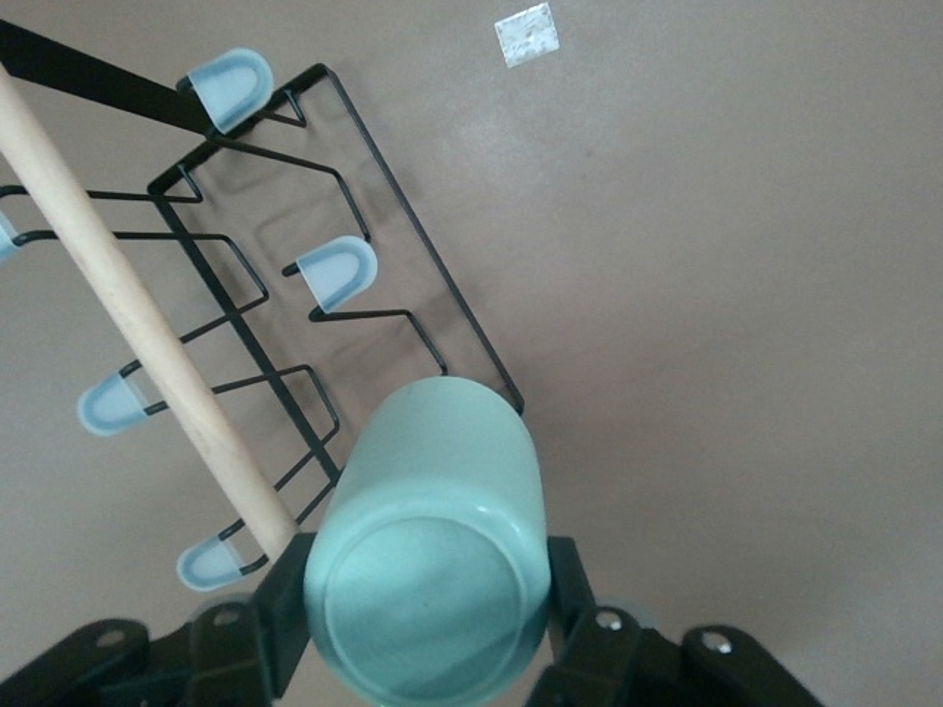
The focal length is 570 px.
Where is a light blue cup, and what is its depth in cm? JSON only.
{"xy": [428, 575], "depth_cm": 12.2}
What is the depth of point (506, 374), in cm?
34.4
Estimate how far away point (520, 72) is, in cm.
30.8
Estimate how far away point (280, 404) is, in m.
0.366
